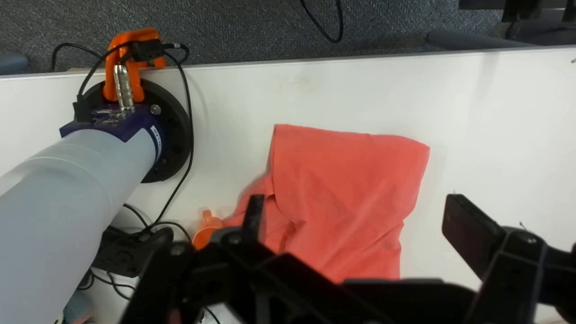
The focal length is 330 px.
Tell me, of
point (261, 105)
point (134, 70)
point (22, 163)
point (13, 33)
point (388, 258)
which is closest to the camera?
point (22, 163)

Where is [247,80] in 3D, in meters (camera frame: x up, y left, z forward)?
(0.115, 0.058, 0.460)

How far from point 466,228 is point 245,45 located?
1139 mm

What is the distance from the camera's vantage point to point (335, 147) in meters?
0.492

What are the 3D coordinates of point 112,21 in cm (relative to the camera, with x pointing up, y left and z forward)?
(47.4, 59.5, 111.0)

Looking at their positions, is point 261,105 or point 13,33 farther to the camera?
point 13,33

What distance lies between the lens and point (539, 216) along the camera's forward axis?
58.1 centimetres

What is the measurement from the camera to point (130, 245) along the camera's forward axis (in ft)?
1.702

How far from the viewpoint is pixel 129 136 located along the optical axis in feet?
1.251

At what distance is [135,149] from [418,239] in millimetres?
484

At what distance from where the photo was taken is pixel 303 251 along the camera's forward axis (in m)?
0.537

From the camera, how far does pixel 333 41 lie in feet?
3.852

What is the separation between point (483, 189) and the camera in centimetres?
55.1

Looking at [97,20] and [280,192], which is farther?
[97,20]

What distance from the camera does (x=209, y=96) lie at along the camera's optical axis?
0.468 m

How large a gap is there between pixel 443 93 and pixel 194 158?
382 mm

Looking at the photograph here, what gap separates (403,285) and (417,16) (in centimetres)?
126.0
